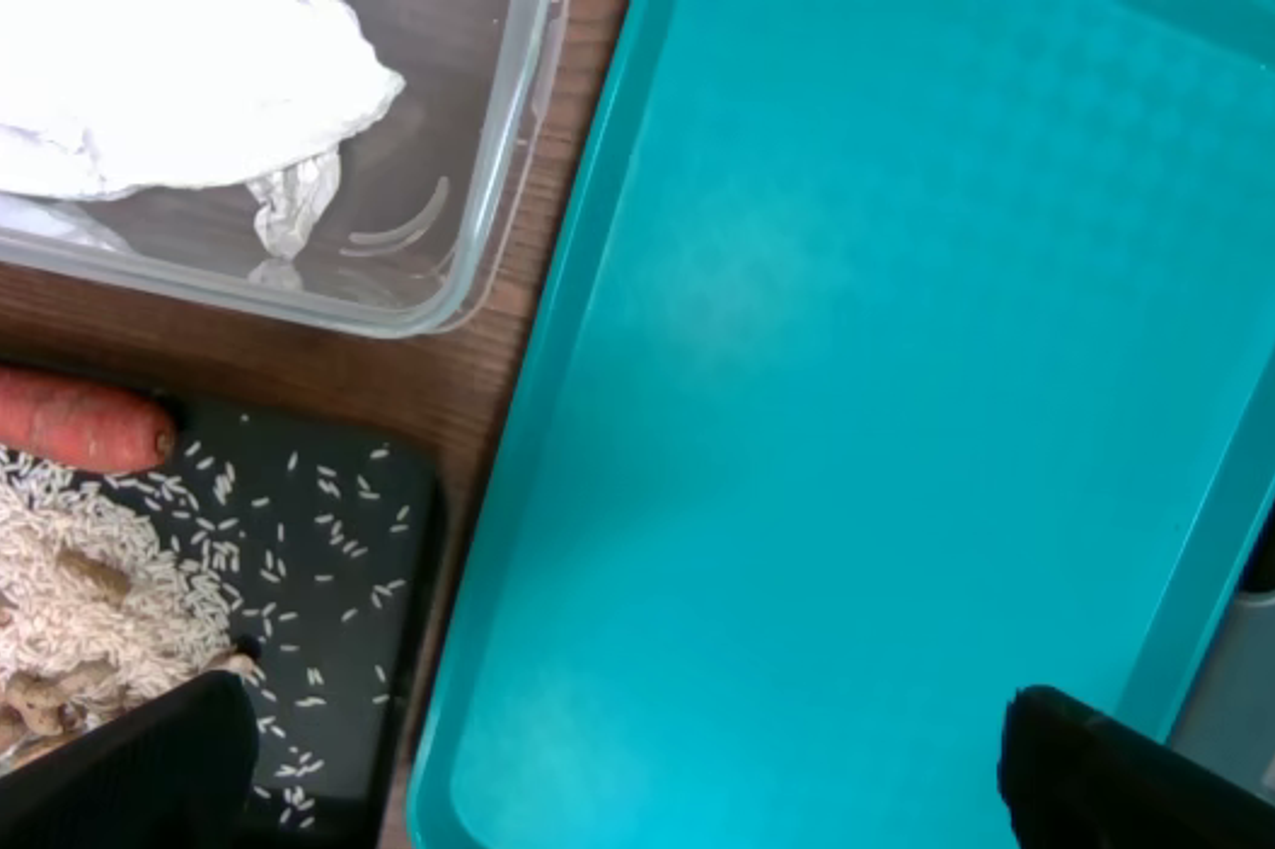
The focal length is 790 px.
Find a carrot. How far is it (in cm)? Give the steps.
Location: (83, 424)
Opposite edges: (1, 443), (20, 371)
Span in pixels = sqrt((20 - 1)**2 + (443 - 371)**2) = 74 px
Physical span ~ 2.4 cm
Depth = focal length * physical span / span in pixels = 790 * 2.4 / 74 = 25.6 cm
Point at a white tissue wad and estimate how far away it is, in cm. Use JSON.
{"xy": [110, 97], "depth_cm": 21.9}
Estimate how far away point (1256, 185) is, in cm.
30.1
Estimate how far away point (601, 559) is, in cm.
30.2
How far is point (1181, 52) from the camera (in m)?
0.287
